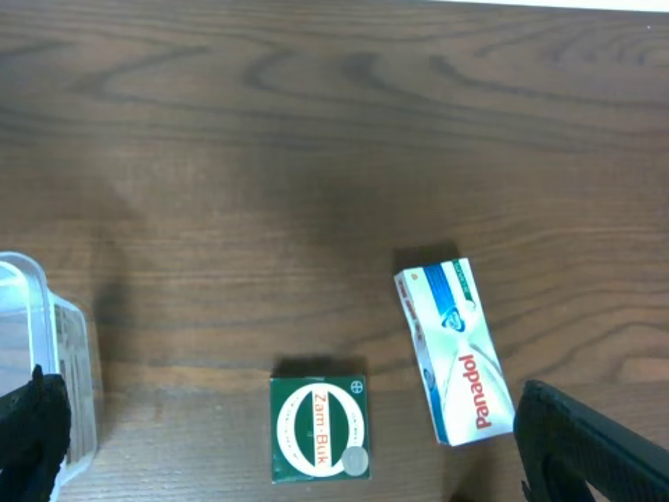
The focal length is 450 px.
**Relative to the camera, is point (478, 399) nearer than point (542, 470)?**
no

**What's the z-distance of point (595, 366) from the camera in mm? Just the number.**
363

**From where this photo was taken, how far away is point (666, 350) in mm? Just the number.**
377

**Give the depth of point (606, 117) relative to the camera. Use mm. Just the number.**
430

**Measure point (606, 117) to point (595, 366), straight line. Use mm. Just the number.**
224

